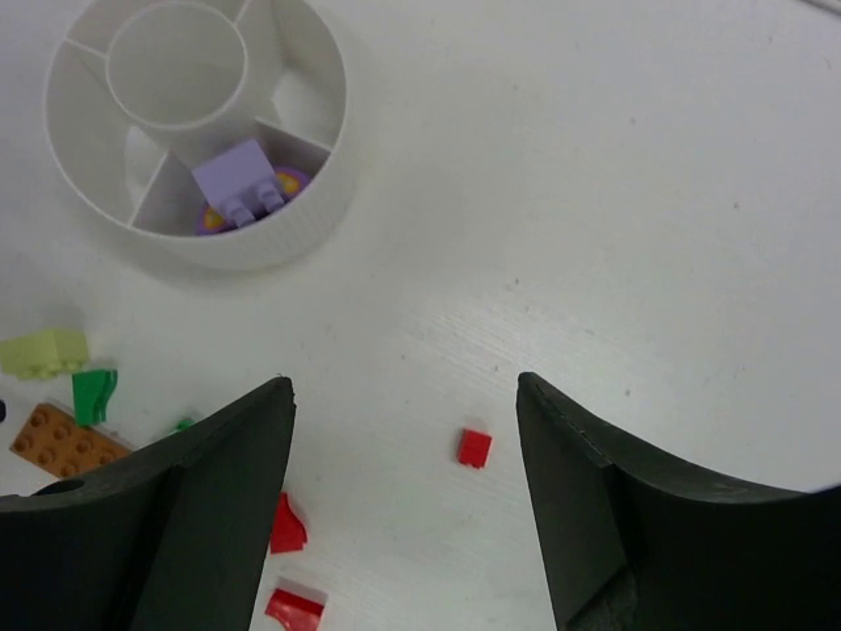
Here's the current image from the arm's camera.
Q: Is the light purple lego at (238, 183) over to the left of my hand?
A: Yes.
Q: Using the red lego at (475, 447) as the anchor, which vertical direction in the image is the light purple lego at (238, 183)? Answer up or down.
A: Up.
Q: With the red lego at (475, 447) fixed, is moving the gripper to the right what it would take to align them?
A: Yes.
